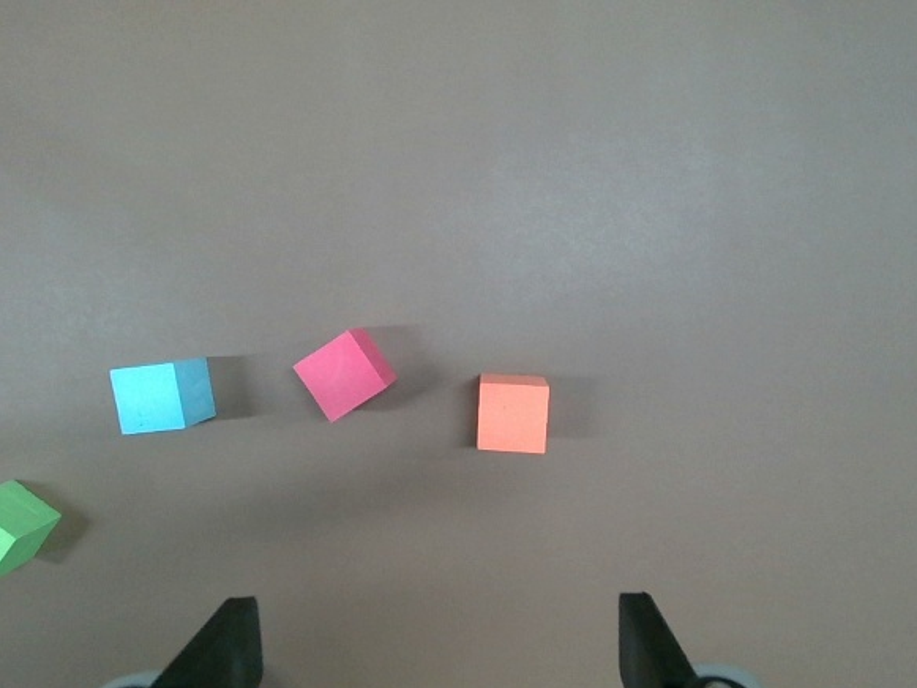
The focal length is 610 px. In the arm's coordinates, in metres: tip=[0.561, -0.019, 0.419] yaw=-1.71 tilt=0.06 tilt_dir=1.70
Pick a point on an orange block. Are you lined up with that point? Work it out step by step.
Orange block: pixel (512, 401)
Going straight down, the gripper lands at: (488, 396)
Error right in the image ≈ 0.020 m
Error up in the image ≈ -0.004 m
Image right, in the arm's axes = (cos(yaw), sin(yaw)) = (cos(-1.71), sin(-1.71)) = (-0.139, -0.990)
Image up, in the arm's axes = (-sin(yaw), cos(yaw)) = (0.990, -0.139)
Move = error right * image right + error up * image up = 0.020 * (-0.139, -0.990) + (-0.004) * (0.990, -0.139) = (-0.007, -0.019) m
Goal = tip + move = (0.561, -0.019) + (-0.007, -0.019) = (0.554, -0.038) m
Length of the move = sqrt((-0.007)^2 + (-0.019)^2) = 0.02025 m
Lined up (within 0.02 m)? 0.02025 >= 0.02, so no
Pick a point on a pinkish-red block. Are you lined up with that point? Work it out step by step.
Pinkish-red block: pixel (346, 371)
Going straight down, the gripper lands at: (488, 396)
Error right in the image ≈ -0.120 m
Error up in the image ≈ 0.022 m
Image right, in the arm's axes = (cos(yaw), sin(yaw)) = (cos(-1.71), sin(-1.71)) = (-0.139, -0.990)
Image up, in the arm's axes = (-sin(yaw), cos(yaw)) = (0.990, -0.139)
Move = error right * image right + error up * image up = -0.120 * (-0.139, -0.990) + 0.022 * (0.990, -0.139) = (0.038, 0.116) m
Goal = tip + move = (0.561, -0.019) + (0.038, 0.116) = (0.599, 0.097) m
Length of the move = sqrt(0.038^2 + 0.116^2) = 0.122 m
Lined up (within 0.02 m)? 0.122 >= 0.02, so no
